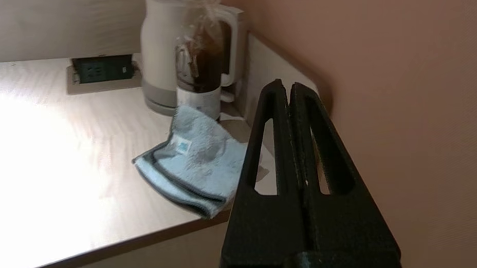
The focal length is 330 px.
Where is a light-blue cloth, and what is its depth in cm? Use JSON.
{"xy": [191, 167], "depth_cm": 41.3}
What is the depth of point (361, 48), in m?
0.343
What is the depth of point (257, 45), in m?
0.497
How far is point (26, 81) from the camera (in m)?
0.609
